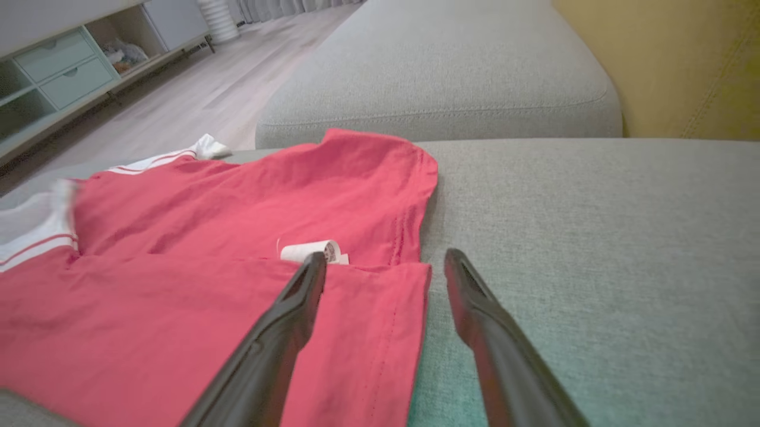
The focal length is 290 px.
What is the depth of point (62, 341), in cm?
16.2
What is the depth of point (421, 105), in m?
0.39
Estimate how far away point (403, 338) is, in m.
0.12
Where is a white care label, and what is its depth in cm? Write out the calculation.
Position in the image: (294, 252)
Opposite edges: (282, 250), (340, 252)
Span in pixels = sqrt((340 - 282)^2 + (252 - 250)^2) = 58 px
True span: about 3.2 cm
Distance = focal length * true span / span in pixels = 290 * 3.2 / 58 = 16.0 cm
